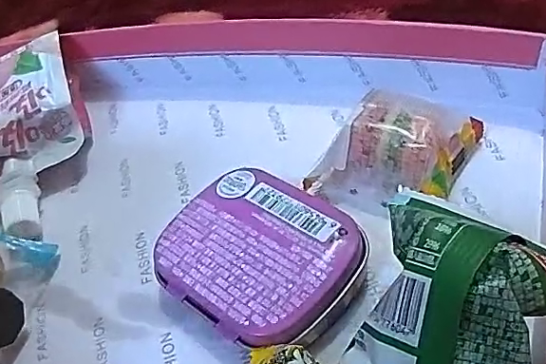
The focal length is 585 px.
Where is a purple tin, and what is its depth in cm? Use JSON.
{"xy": [257, 269], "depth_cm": 15.9}
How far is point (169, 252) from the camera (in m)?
0.170
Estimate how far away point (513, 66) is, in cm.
19.5
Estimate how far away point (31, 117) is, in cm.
21.7
